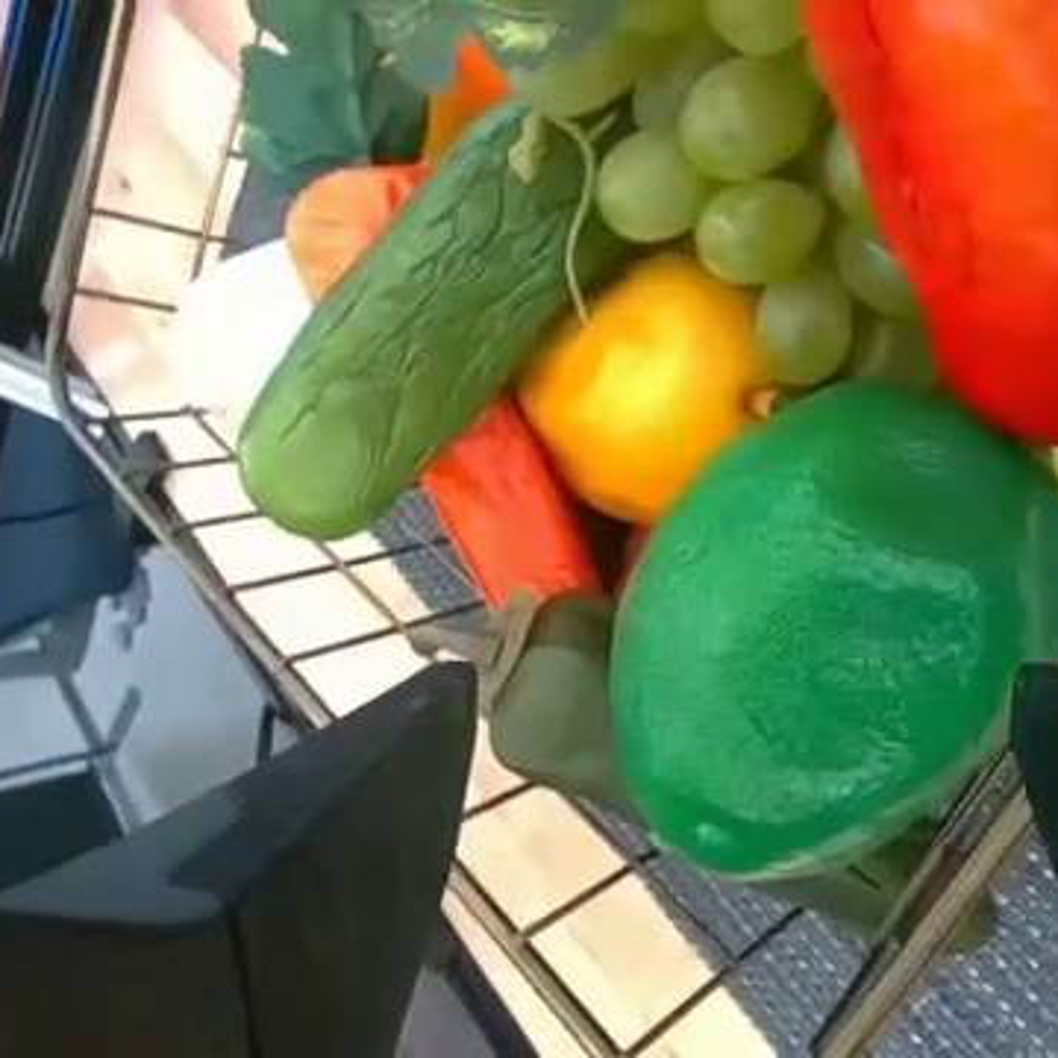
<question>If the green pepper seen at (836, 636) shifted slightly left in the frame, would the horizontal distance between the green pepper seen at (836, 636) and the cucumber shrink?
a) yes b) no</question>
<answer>a</answer>
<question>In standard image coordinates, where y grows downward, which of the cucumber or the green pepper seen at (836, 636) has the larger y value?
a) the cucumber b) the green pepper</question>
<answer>b</answer>
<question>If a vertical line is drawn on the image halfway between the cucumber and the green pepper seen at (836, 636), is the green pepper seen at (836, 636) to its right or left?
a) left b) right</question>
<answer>b</answer>
